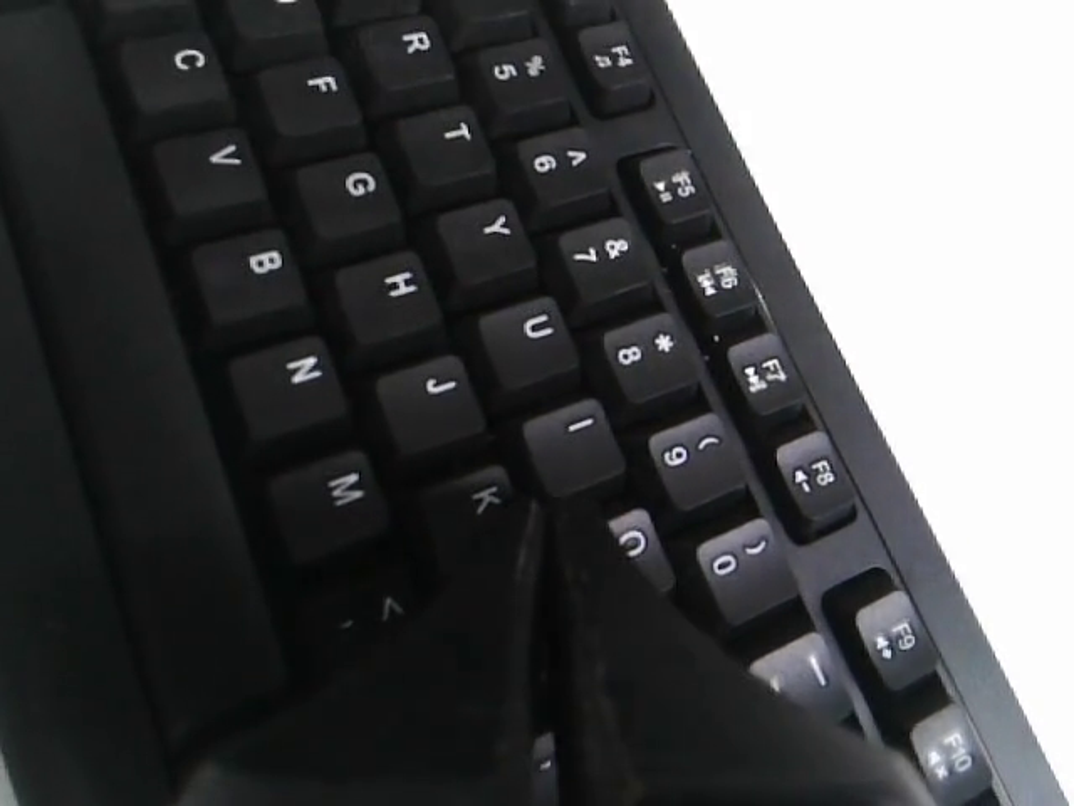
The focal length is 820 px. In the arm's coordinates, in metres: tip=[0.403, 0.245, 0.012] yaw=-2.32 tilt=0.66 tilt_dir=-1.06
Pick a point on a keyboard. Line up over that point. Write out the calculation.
Keyboard: at (359, 185)
Spot straight below the gripper: (535, 600)
Offset right in the image ≈ -0.030 m
Offset up in the image ≈ 0.066 m
Image right, in the arm's axes = (cos(yaw), sin(yaw)) = (cos(-2.32), sin(-2.32)) = (-0.681, -0.732)
Image up, in the arm's axes = (-sin(yaw), cos(yaw)) = (0.732, -0.681)
Move = offset right · image right + offset up · image up = -0.030 · (-0.681, -0.732) + 0.066 · (0.732, -0.681) = (0.069, -0.023) m
New position = tip + move = (0.403, 0.245) + (0.069, -0.023) = (0.472, 0.222) m
Distance to move = √(0.069² + (-0.023)²) = 0.073 m
Already lined up (within 0.02 m)? 0.073 ≥ 0.02, so no
